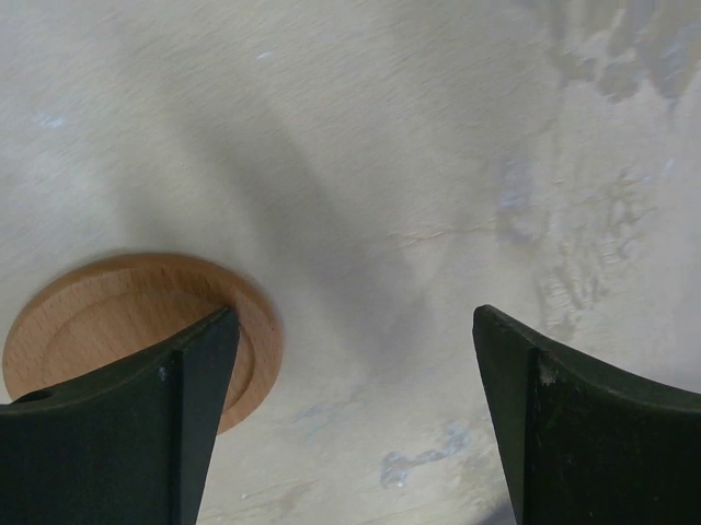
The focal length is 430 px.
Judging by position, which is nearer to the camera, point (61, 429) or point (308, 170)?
point (61, 429)

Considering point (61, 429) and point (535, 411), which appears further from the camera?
point (535, 411)

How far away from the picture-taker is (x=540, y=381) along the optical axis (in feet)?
0.310

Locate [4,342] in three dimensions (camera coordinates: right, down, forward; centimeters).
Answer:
(-11.3, 2.4, 13.6)

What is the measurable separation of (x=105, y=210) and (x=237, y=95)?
2.04 inches

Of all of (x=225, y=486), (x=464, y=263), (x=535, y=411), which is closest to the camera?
(x=535, y=411)

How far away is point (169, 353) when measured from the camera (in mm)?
100

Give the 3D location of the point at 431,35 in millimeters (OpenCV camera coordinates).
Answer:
(22, -71, 129)

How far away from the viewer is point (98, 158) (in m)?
0.119

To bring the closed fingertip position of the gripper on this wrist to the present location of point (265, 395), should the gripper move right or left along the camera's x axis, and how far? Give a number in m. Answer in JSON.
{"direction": "left", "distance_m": 0.036}

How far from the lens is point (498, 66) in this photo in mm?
141

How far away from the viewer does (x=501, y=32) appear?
0.445ft

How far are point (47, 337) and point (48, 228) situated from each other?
0.117 ft

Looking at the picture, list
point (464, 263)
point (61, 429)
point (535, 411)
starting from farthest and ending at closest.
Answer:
point (464, 263) → point (535, 411) → point (61, 429)

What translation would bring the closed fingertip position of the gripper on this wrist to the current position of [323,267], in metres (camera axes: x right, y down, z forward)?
(-0.012, -0.016, 0.012)

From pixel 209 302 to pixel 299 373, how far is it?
5.7 centimetres

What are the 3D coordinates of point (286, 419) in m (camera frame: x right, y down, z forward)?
(-0.033, 0.070, 0.199)

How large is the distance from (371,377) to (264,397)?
52 mm

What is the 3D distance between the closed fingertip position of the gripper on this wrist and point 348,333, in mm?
35

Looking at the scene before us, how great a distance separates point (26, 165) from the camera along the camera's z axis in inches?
4.50

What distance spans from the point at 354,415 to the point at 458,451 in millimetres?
90

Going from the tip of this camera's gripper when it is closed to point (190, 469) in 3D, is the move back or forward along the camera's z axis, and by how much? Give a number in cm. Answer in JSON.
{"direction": "back", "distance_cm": 4.3}

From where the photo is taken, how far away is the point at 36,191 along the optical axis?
118mm

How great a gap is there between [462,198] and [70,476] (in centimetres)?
14.3

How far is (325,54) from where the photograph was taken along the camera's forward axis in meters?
0.123

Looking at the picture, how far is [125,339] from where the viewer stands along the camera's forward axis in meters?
0.141

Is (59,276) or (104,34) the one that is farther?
(59,276)
